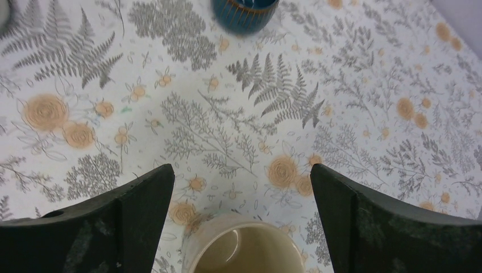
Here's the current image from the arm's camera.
- the beige mug at [233, 244] sideways distance from gripper: 1 cm left
- estimated depth of the beige mug at [233, 244]: 31 cm
